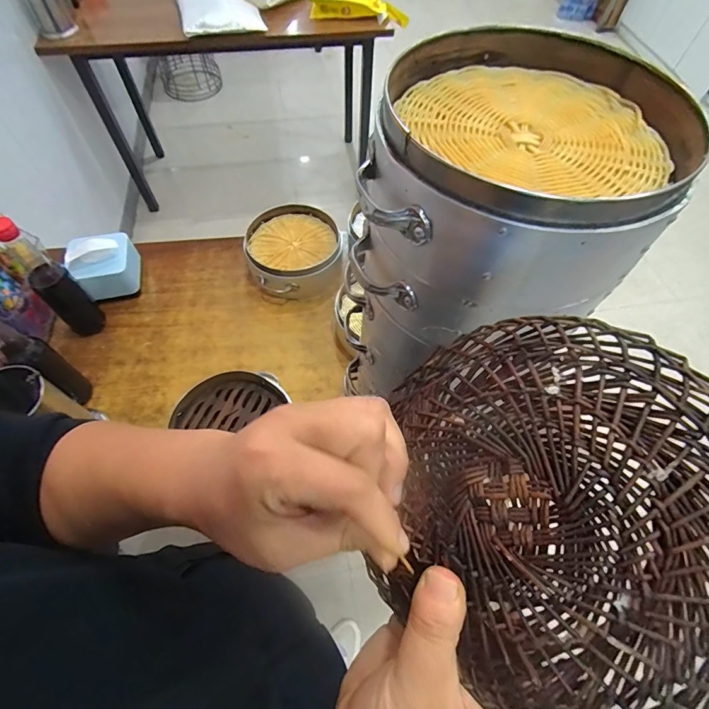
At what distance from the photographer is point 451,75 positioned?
29.8 centimetres

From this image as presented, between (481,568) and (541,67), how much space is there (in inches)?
13.56

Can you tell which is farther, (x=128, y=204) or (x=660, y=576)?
(x=128, y=204)

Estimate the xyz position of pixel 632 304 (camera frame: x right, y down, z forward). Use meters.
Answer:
(1.179, -0.210, 1.721)

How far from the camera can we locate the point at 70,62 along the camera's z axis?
4.699 ft

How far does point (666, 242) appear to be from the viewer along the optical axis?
215.2 centimetres

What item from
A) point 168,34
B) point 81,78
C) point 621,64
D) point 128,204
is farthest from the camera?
point 128,204

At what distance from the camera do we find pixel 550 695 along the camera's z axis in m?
0.156

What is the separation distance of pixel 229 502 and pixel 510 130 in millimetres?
277

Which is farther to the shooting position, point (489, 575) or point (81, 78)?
point (81, 78)

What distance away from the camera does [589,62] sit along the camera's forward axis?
29.2 cm

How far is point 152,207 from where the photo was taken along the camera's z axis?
6.153 feet

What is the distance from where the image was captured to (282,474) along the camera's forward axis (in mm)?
167

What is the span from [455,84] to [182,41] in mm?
1554

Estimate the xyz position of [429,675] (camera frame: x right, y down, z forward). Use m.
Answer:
(0.031, 0.131, 0.166)

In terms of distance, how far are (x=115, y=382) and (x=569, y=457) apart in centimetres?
73.2

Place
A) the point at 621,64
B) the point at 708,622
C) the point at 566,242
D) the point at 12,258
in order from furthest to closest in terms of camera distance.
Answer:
the point at 12,258
the point at 621,64
the point at 566,242
the point at 708,622

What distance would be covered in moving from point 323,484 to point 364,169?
198 mm

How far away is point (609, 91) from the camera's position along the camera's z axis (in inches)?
11.63

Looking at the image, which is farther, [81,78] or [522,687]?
[81,78]

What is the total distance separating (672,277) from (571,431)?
2.440m

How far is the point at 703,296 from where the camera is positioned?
191.4cm

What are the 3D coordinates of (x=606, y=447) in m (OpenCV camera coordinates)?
(0.101, 0.037, 0.162)
